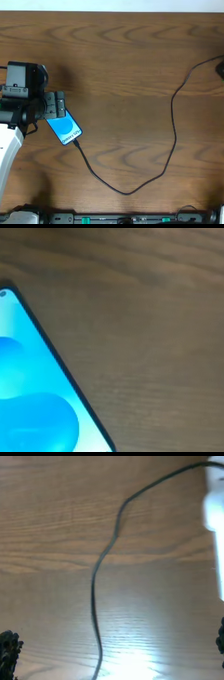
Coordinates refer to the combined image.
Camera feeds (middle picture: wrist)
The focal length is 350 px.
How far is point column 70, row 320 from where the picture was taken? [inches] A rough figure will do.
Approximately 10in.
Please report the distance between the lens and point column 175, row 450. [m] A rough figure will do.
It's 0.28m away.
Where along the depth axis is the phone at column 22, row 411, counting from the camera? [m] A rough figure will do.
About 0.24m from the camera.
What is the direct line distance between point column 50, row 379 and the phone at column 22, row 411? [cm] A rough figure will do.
I get 3cm.
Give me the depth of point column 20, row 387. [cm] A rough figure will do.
The camera is 24cm from point column 20, row 387.
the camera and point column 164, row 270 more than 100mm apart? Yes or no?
Yes
